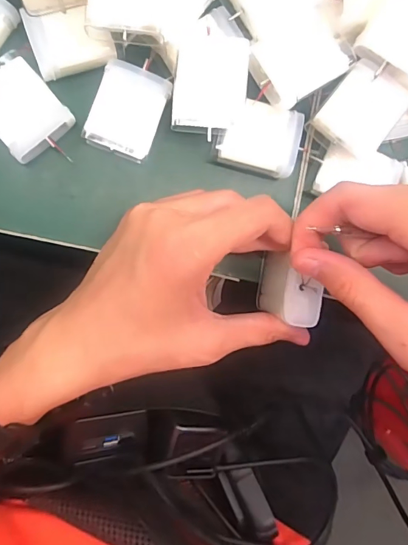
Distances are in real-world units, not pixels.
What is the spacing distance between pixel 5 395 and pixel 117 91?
0.597ft

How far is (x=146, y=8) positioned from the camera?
0.705 ft

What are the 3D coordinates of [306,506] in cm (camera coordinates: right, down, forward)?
(9.5, 21.9, 43.2)

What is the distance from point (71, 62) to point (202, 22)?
80 mm

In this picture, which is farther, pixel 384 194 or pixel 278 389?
pixel 278 389

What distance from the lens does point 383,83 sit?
24.4 centimetres

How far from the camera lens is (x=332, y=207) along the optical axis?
0.640 feet

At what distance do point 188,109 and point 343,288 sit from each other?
12.7 centimetres

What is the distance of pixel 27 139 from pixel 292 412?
362 millimetres

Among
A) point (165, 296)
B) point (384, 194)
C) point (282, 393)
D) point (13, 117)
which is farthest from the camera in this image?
point (282, 393)

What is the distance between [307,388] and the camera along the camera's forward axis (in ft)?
1.505

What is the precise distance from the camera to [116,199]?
256 millimetres

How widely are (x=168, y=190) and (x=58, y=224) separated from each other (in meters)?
0.072

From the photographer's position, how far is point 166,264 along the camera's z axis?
196 millimetres

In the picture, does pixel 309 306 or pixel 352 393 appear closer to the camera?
pixel 309 306

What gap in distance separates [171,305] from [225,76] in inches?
5.19

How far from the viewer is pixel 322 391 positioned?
47.0 cm

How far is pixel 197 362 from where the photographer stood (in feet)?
0.762

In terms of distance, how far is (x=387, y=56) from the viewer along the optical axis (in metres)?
0.238

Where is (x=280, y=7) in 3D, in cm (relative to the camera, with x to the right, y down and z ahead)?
(4.5, -15.5, 23.5)

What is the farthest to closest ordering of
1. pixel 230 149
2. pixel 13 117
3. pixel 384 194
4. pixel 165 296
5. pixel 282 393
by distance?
pixel 282 393 > pixel 230 149 > pixel 13 117 > pixel 165 296 > pixel 384 194

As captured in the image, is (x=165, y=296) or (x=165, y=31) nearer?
(x=165, y=296)

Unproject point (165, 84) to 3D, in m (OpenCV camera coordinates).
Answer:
(-0.023, -0.112, 0.238)
